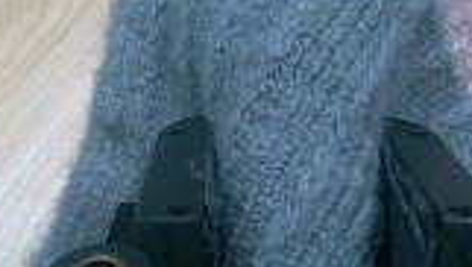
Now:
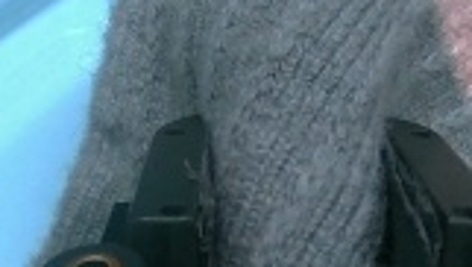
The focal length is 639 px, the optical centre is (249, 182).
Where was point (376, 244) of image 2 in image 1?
moved
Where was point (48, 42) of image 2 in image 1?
out of view
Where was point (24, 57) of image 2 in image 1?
out of view
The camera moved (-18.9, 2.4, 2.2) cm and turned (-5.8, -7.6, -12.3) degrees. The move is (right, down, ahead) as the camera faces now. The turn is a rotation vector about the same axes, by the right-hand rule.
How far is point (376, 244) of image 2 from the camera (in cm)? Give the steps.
Match in image 1: it moved, so can't triangulate
Estimated depth ~ 9.1 cm
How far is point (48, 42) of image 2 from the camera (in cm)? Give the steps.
Match in image 1: out of view, so can't triangulate
Estimated depth ~ 23.6 cm
